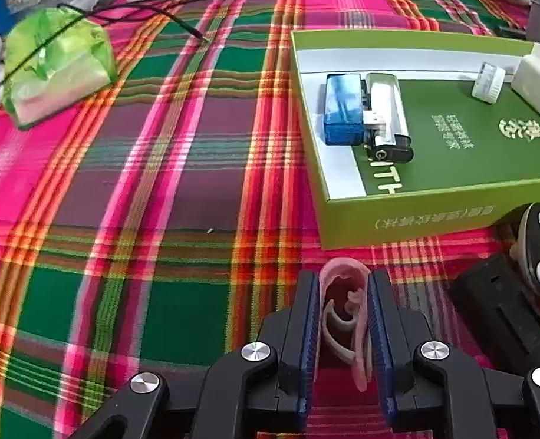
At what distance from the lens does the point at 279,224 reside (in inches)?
6.70

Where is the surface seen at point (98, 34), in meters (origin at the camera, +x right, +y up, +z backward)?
(-0.163, 0.159, -0.273)

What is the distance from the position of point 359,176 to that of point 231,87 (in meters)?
0.116

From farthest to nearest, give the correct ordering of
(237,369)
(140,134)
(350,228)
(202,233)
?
1. (140,134)
2. (202,233)
3. (350,228)
4. (237,369)

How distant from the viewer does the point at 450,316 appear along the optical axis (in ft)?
0.446

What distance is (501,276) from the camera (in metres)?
0.123

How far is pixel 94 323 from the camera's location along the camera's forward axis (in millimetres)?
147

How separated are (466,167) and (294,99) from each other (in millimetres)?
116

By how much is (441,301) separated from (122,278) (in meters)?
0.143

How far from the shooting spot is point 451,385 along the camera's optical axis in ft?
0.214

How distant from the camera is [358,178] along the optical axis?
18.1 centimetres

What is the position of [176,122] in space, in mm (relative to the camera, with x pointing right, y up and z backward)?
(-61, 60, -222)

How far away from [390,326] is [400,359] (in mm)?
13

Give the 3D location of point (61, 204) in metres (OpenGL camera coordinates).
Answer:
(-0.124, 0.006, -0.189)

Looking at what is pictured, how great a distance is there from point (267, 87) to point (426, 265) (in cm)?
15.8

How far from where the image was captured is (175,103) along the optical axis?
234 mm

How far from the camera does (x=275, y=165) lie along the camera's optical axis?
0.633ft

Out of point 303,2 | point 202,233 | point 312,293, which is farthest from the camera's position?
point 303,2

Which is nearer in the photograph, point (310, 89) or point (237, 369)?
point (237, 369)

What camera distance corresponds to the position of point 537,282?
124 millimetres

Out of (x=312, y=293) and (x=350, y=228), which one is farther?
(x=350, y=228)

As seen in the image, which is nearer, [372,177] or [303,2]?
[372,177]

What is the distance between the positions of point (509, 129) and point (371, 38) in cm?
11.4
